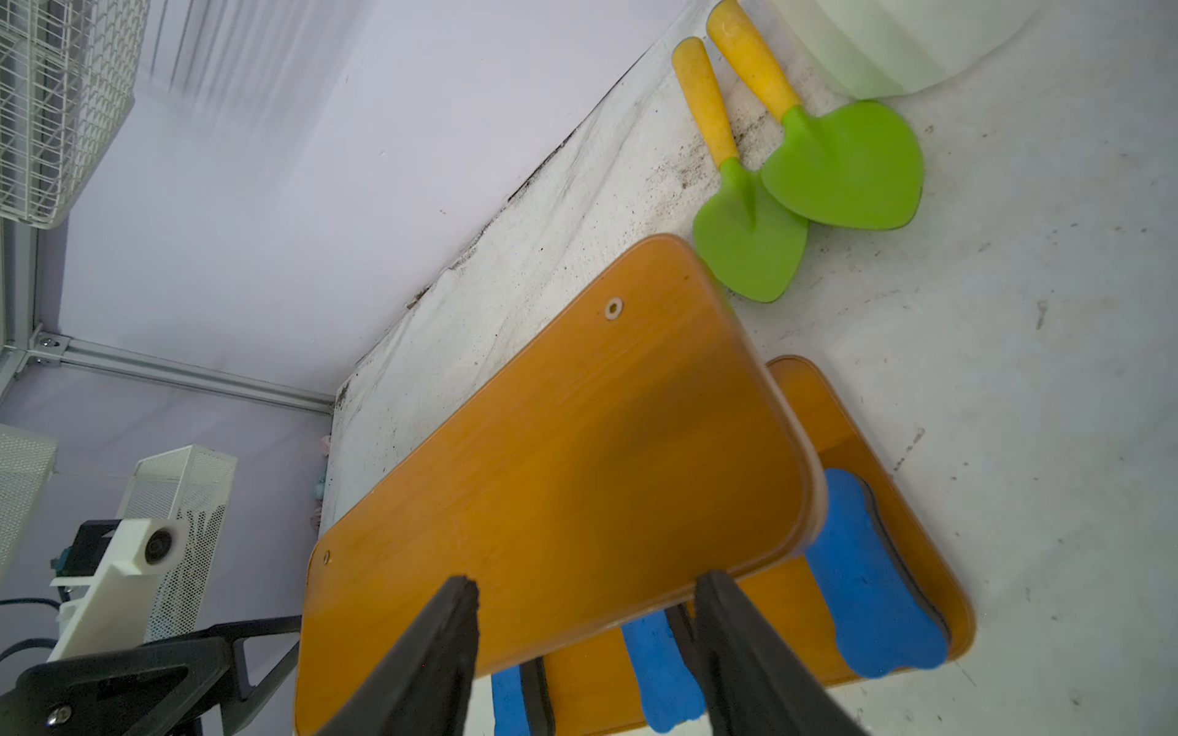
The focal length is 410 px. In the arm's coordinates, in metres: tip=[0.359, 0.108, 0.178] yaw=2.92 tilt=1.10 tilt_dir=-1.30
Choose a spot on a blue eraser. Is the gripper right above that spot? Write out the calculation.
Blue eraser: at (889, 627)
Where the gripper would land: (644, 592)
Offset right in the picture ~ 0.035 m
Offset up in the picture ~ -0.013 m
Picture right, in the arm's axes = (cos(yaw), sin(yaw)) = (cos(2.92), sin(2.92)) = (-0.976, 0.220)
Picture up, in the arm's axes = (-sin(yaw), cos(yaw)) = (-0.220, -0.976)
Move = offset right * picture right + offset up * picture up = 0.035 * (-0.976, 0.220) + (-0.013) * (-0.220, -0.976) = (-0.031, 0.020) m
Target = tip + move = (0.359, 0.108) + (-0.031, 0.020) = (0.328, 0.128) m
Distance to move = sqrt((-0.031)**2 + 0.020**2) = 0.037 m
Lined up (within 0.02 m)? 0.037 >= 0.02, so no
